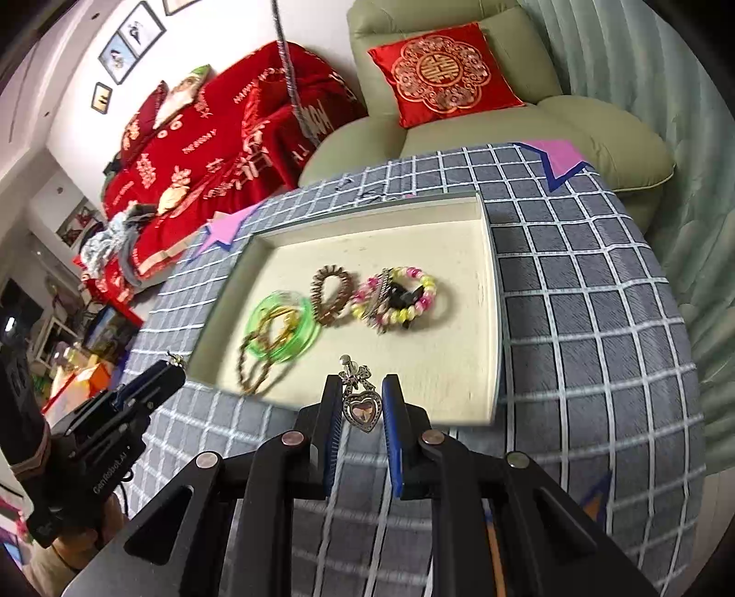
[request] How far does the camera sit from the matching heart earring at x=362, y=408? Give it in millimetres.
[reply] 122 mm or so.
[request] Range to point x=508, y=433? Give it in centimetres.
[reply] Point x=508, y=433 sits about 15.4 cm away.
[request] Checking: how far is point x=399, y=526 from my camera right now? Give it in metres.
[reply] About 0.145 m from the camera.
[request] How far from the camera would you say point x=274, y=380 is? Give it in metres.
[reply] About 0.246 m.
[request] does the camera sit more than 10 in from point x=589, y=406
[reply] Nope
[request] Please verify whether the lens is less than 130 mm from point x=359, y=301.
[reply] Nope
